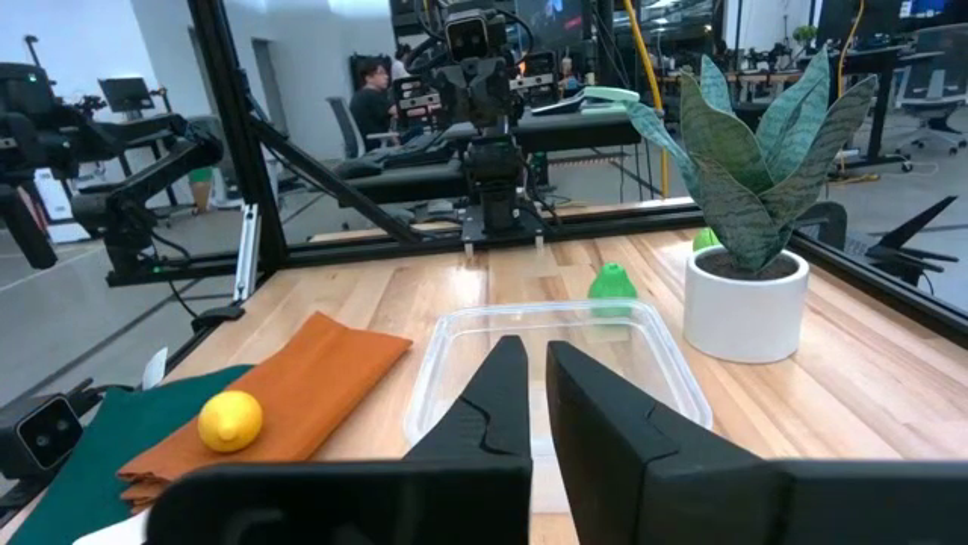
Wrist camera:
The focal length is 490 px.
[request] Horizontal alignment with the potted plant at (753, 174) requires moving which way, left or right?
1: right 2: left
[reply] 1
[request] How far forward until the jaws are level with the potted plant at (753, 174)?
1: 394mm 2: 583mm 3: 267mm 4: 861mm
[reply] 3
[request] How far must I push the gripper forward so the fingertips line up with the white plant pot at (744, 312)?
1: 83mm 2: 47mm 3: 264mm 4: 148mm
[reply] 3
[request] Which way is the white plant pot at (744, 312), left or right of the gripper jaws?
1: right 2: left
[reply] 1
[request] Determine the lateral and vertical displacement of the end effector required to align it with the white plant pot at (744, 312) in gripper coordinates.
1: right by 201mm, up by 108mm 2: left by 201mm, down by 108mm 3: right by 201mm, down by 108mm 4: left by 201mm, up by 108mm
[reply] 3
